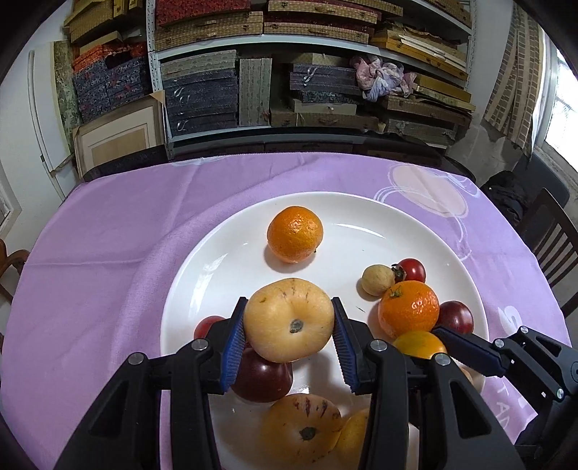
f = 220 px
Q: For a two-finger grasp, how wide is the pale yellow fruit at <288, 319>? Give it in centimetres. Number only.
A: 4.3
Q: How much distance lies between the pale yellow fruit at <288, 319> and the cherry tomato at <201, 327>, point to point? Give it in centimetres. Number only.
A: 6.8
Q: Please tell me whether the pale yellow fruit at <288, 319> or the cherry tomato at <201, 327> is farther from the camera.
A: cherry tomato
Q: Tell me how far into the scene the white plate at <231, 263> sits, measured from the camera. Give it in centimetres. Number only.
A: 18.7
